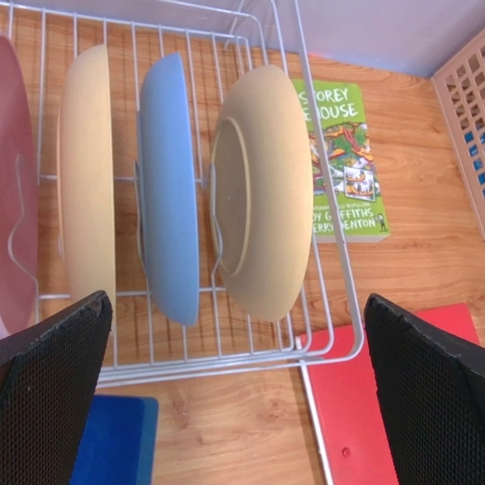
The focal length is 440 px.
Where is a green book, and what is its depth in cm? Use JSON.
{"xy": [338, 95], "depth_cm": 52.7}
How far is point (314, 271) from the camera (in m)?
0.474
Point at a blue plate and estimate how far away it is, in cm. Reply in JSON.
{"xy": [165, 170], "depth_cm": 25.3}
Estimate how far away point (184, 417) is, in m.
0.385
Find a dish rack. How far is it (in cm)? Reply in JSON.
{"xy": [159, 351], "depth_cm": 39.6}
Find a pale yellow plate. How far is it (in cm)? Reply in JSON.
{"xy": [261, 150], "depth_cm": 25.8}
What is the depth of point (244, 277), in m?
0.297
